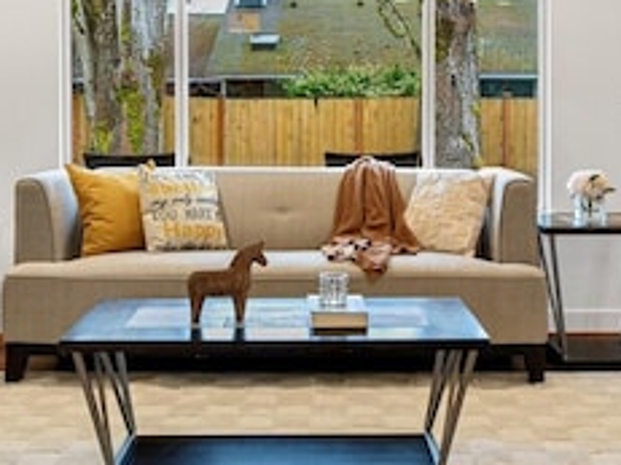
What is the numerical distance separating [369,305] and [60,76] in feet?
8.32

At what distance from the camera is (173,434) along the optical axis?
365 cm

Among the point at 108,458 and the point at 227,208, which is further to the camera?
the point at 227,208

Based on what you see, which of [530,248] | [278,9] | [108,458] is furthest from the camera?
[278,9]

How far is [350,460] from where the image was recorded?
10.7ft

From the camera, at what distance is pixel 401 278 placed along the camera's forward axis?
14.5ft

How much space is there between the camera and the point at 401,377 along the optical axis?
442 cm

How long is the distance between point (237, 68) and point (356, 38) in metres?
0.60

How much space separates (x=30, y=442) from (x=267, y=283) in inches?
46.0

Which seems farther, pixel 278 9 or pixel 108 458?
pixel 278 9

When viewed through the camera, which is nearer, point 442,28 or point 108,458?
point 108,458

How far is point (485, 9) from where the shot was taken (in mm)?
5468

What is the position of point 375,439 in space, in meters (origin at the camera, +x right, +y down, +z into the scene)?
(0.20, 0.63, 3.49)

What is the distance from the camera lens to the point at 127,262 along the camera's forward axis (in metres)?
4.57

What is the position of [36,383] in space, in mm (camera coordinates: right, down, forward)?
(-1054, 573, 4407)

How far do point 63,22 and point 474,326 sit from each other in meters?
3.07

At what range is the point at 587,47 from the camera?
17.6 ft

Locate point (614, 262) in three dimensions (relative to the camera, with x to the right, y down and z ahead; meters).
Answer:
(1.47, 0.14, 5.41)

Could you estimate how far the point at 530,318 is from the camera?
4421mm

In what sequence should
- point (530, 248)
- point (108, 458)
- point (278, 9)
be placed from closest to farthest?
point (108, 458)
point (530, 248)
point (278, 9)

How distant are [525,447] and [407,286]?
1068 millimetres

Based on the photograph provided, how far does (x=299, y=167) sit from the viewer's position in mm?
5346

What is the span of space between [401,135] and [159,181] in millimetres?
1313
